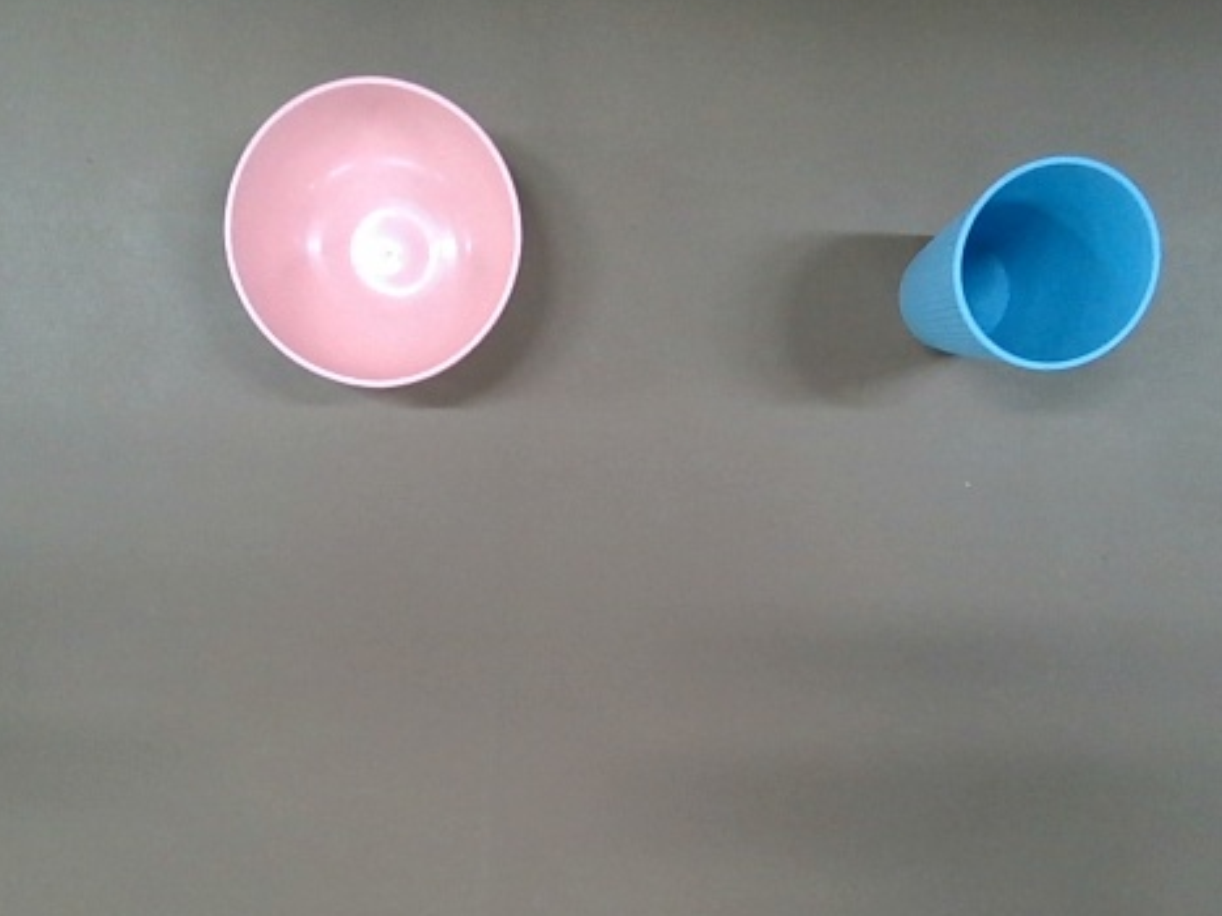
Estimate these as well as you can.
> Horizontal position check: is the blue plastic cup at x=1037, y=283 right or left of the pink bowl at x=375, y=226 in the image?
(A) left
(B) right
(B) right
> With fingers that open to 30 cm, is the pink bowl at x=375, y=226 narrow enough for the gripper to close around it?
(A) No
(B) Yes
(B) Yes
